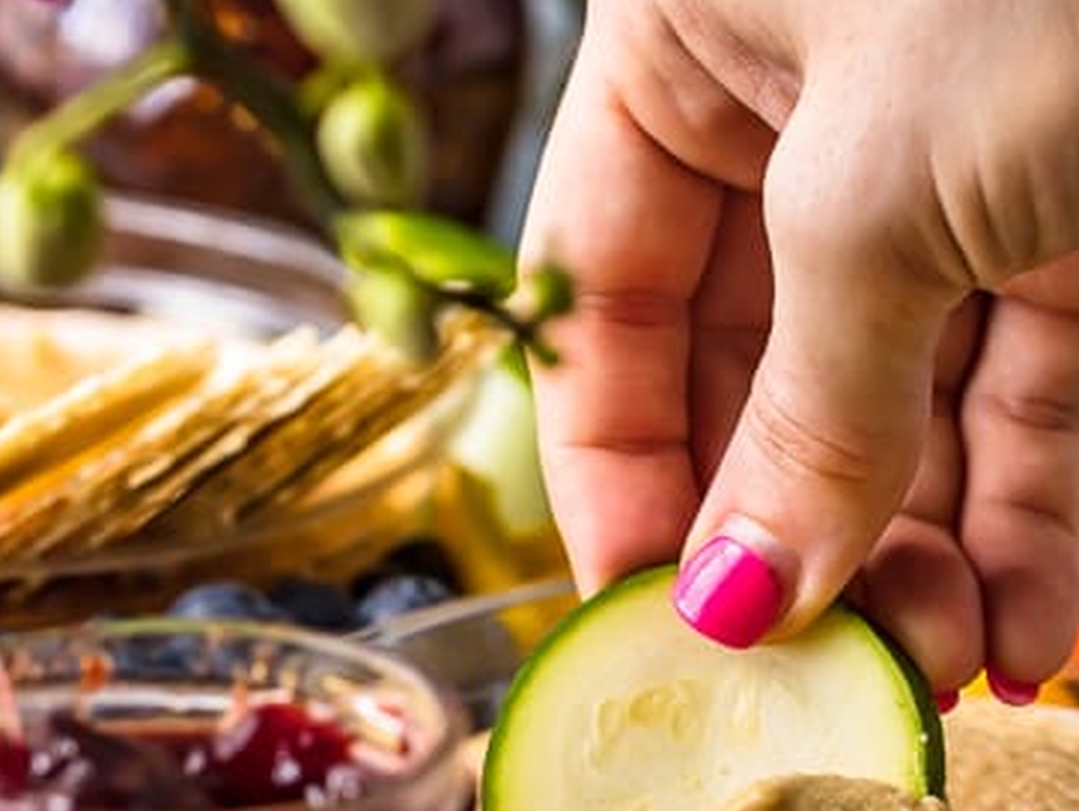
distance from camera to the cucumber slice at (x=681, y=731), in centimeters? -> 64.5
